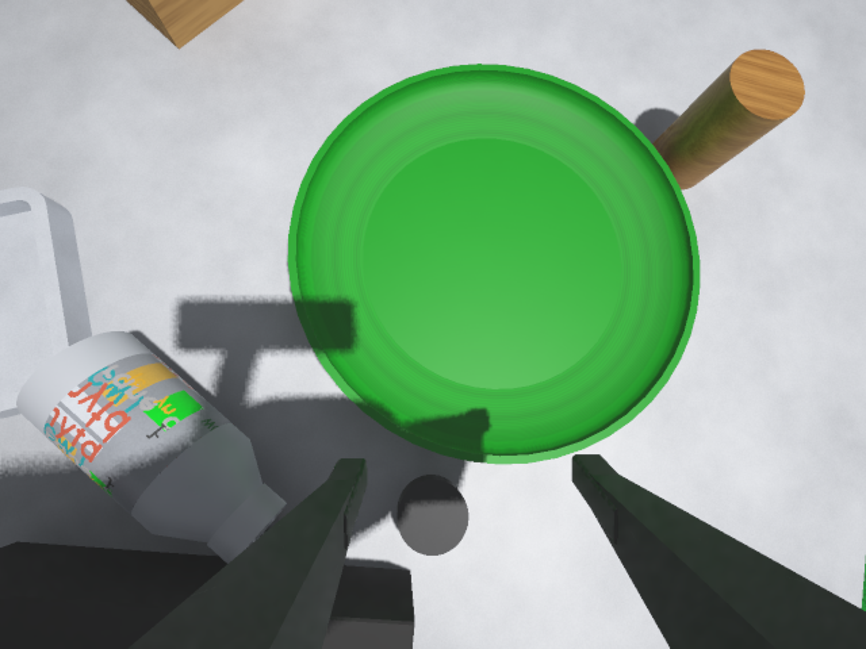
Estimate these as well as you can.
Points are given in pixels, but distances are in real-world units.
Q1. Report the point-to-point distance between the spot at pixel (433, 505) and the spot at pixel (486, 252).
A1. roughly 13.1cm

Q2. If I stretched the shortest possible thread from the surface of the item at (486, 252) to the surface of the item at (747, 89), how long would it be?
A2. roughly 0.5cm

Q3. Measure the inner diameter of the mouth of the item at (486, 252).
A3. roughly 20.4cm

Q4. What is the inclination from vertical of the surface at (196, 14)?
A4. roughly 0 degrees

